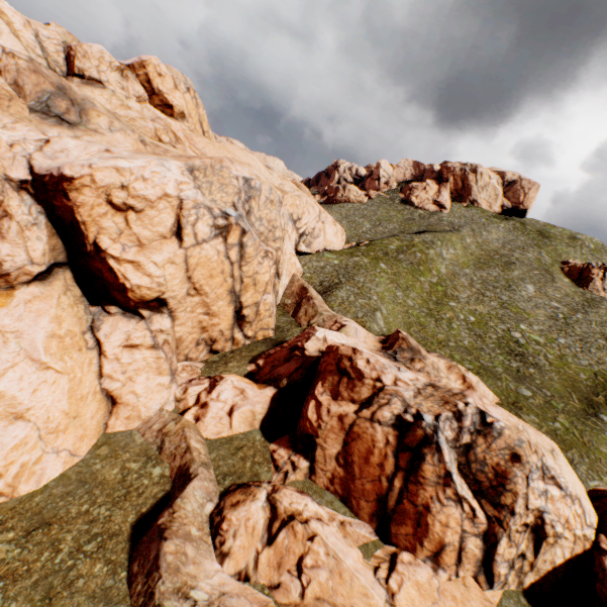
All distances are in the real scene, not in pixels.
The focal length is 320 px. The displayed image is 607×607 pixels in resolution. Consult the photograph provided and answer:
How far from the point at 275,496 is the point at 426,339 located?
1102 inches

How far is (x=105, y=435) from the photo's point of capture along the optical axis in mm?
18964

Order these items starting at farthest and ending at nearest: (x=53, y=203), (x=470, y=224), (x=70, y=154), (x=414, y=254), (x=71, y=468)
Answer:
(x=470, y=224)
(x=414, y=254)
(x=70, y=154)
(x=53, y=203)
(x=71, y=468)

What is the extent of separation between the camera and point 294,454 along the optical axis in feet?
63.9

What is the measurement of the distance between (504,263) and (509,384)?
124ft

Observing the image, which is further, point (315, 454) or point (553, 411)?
point (553, 411)

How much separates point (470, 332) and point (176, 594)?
4081 centimetres

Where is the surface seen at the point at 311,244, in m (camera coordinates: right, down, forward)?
(1.29, -9.06, 50.18)

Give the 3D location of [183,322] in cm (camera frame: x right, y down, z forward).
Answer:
(-886, 142, 2401)

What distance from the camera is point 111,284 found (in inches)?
801

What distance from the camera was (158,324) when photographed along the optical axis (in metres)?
22.1

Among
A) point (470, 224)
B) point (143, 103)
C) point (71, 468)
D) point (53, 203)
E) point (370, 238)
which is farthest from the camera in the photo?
point (470, 224)

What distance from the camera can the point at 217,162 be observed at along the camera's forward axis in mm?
26175

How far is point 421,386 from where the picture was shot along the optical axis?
21053 mm

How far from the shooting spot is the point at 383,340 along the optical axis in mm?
34122

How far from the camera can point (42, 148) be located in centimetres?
2152

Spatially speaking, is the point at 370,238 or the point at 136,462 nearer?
the point at 136,462

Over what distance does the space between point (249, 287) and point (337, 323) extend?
10.2m

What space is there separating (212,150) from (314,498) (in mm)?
38478

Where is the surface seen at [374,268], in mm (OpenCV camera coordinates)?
(10223, -5091, 46499)

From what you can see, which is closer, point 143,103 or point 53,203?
point 53,203

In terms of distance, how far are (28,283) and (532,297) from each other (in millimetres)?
63855

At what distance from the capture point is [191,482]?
16.4m
